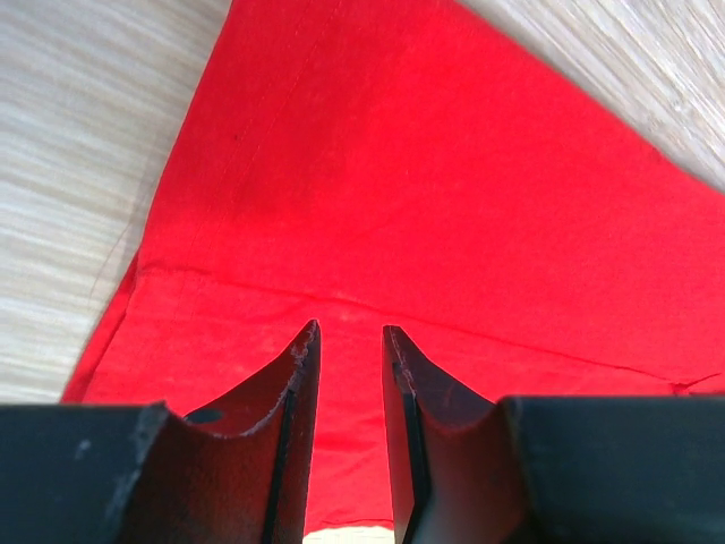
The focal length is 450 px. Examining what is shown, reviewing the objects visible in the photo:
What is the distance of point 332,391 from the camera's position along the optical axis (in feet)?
0.804

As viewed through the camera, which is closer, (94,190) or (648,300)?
(94,190)

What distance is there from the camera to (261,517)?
6.3 centimetres

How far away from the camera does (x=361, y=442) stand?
0.284 m

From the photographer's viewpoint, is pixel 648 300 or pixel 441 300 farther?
pixel 648 300

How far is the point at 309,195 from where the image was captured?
0.164m

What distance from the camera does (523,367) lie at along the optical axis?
0.904 feet

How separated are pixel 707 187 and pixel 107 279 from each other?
268 millimetres

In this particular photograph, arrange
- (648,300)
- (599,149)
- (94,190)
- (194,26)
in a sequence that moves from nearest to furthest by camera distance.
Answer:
(194,26)
(94,190)
(599,149)
(648,300)

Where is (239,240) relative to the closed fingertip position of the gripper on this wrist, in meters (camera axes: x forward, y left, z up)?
(0.019, 0.044, 0.031)

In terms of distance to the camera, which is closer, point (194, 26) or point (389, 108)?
point (194, 26)

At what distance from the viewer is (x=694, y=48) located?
0.542ft

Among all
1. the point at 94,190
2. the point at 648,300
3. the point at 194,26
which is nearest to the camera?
the point at 194,26

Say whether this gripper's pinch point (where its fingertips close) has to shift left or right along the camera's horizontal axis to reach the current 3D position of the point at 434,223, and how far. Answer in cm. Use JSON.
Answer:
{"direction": "right", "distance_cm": 3.3}

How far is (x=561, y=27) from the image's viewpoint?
0.487ft

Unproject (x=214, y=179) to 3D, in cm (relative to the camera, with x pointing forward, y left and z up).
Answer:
(15.0, 5.1, 3.2)

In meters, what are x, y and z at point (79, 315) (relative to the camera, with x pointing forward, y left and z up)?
(0.176, 0.113, -0.016)

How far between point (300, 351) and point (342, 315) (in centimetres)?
9.5

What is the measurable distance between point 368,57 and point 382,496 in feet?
1.045

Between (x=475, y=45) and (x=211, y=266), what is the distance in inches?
4.81

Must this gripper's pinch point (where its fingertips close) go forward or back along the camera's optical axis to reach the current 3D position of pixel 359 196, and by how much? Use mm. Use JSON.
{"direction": "forward", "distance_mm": 20}

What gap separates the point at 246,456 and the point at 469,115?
5.65 inches

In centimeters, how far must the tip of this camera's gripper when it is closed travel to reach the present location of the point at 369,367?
9.5

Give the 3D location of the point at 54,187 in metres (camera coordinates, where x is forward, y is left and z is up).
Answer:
(0.143, 0.100, 0.028)

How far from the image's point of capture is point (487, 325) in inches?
9.41

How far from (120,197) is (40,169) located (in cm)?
2.4

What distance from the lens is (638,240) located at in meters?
0.223
